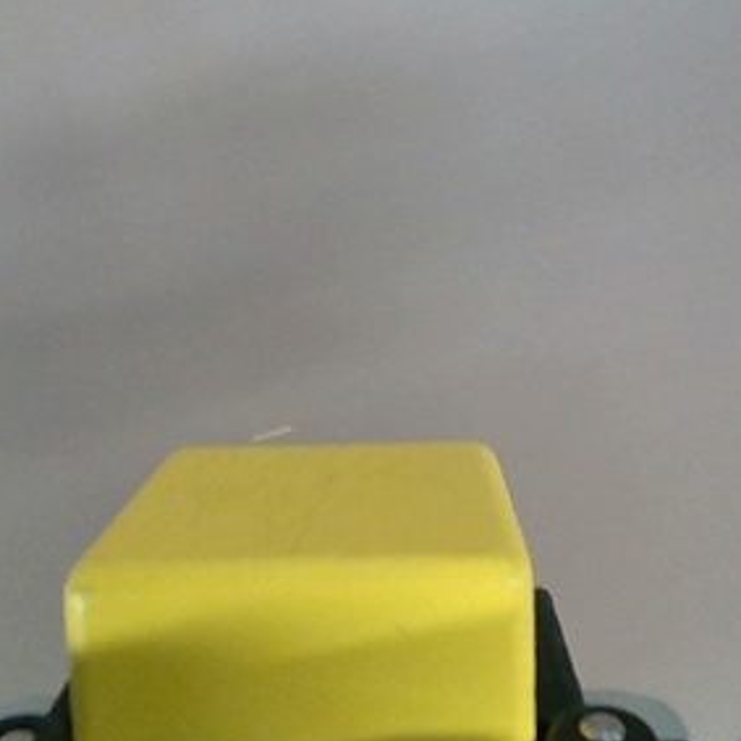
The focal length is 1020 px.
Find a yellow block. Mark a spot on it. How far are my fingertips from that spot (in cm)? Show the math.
Where the fingertips would meet: pixel (335, 637), depth ≈ 16.4 cm
Yellow block: pixel (299, 619), depth ≈ 11.3 cm
Ahead = object depth - fingertip depth = 11.3 - 16.4 = -5.1 cm
Right of the fingertips ≈ -0.1 cm
Down from the fingertips ≈ -2.0 cm
Distance = sqrt(ahead^2 + right^2 + down^2) = sqrt((-5.1)^2 + (-0.1)^2 + (-2.0)^2) = 5.5 cm
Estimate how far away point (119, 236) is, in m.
0.48
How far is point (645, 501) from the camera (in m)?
0.52
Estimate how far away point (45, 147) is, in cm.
47.4
